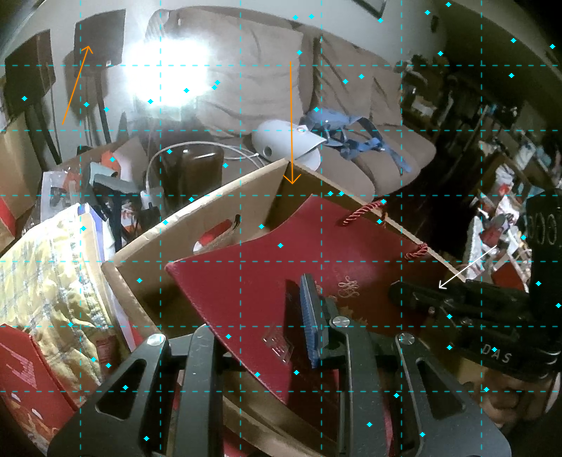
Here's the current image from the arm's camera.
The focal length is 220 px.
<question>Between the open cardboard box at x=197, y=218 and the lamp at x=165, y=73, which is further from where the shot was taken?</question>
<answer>the lamp</answer>
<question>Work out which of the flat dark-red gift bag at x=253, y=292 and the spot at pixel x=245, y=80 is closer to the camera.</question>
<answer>the flat dark-red gift bag at x=253, y=292</answer>
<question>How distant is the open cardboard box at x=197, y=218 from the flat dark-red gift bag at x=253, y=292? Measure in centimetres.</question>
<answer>11 centimeters</answer>
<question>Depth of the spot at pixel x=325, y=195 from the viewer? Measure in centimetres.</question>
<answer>25 centimeters</answer>
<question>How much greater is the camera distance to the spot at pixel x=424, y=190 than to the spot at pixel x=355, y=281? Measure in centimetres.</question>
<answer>151 centimeters</answer>
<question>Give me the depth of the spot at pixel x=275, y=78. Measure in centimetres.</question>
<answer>70 centimeters</answer>
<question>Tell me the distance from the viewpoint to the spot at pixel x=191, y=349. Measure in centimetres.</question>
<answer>7 centimeters</answer>
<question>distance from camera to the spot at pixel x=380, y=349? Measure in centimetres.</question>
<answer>7 centimeters</answer>
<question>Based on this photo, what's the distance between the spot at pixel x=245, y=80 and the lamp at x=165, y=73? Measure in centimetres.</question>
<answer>39 centimeters</answer>
